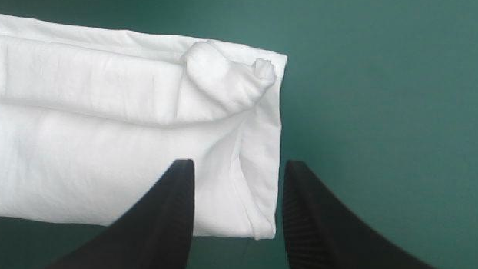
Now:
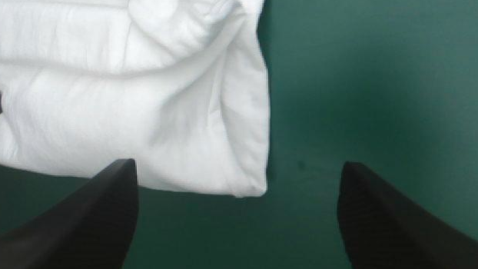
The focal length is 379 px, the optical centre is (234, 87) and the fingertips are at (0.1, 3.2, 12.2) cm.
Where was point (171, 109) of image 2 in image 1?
[209, 157]
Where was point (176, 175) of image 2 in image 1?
[208, 219]
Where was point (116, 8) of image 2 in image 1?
[162, 63]
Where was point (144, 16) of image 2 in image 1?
[202, 74]
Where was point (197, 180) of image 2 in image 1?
[226, 223]
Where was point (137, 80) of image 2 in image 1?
[179, 130]
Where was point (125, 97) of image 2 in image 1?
[169, 146]
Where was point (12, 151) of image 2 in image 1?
[2, 198]
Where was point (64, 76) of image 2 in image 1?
[82, 120]
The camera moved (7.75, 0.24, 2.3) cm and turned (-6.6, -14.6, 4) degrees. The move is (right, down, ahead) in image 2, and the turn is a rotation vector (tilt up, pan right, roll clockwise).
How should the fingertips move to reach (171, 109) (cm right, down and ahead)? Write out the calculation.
In image 1: (209, 157)
Lens distortion: small
Without the rotation = (209, 157) rotated by (6.6, 14.6, -4) degrees = (310, 111)
Disparity in x = 310 - 171 = 139 px
Pixels from centre = 310 - 234 = 76 px
Depth = (focal length * move right - pixels from centre * move ahead) / disparity = (379 * 7.75 - 76 * 2.3) / 139 = (2937.25 - 174.8) / 139 = 2762.45 / 139 = 19.9 cm
Right of the camera = (x - centre x) * depth / focal length = (171 - 234) * 19.9 / 379 = -3.3 cm
Down from the camera = (y - centre y) * depth / focal length = (109 - 87) * 19.9 / 379 = 1.2 cm
Offset = (right, down, depth) - fingertips = (-3.3, 1.2, 19.9) - (0.1, 3.2, 12.2) = (-3.4, -2.0, 7.7) cm
If I closed now, would that point be between the fingertips? no
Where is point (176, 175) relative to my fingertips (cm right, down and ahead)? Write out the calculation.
In image 1: (208, 219)
Lens distortion: small
Without the rotation = (208, 219) rotated by (6.6, 14.6, -4) degrees = (312, 172)
Disparity in x = 312 - 176 = 136 px
Pixels from centre = 312 - 234 = 78 px
Depth = (focal length * move right - pixels from centre * move ahead) / disparity = (379 * 7.75 - 78 * 2.3) / 136 = (2937.25 - 179.4) / 136 = 2757.85 / 136 = 20.3 cm
Right of the camera = (x - centre x) * depth / focal length = (176 - 234) * 20.3 / 379 = -3.1 cm
Down from the camera = (y - centre y) * depth / focal length = (175 - 87) * 20.3 / 379 = 4.7 cm
Offset = (right, down, depth) - fingertips = (-3.1, 4.7, 20.3) - (0.1, 3.2, 12.2) = (-3.2, 1.5, 8.1) cm
If I closed now, would that point be between the fingertips? no
